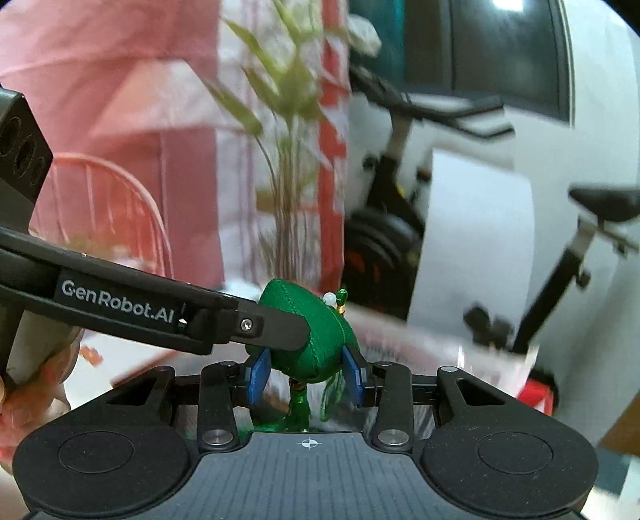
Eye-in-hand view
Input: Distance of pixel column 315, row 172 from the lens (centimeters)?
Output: It's about 72.1 cm away.
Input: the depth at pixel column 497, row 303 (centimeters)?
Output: 71.9 cm, roughly.
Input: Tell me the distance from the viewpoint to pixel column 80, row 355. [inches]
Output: I'd estimate 15.3 in.
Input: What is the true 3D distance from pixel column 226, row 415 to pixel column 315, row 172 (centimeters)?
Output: 72.4 cm or so.
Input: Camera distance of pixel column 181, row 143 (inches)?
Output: That's 17.6 in.
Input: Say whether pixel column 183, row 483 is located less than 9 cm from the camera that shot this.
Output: Yes
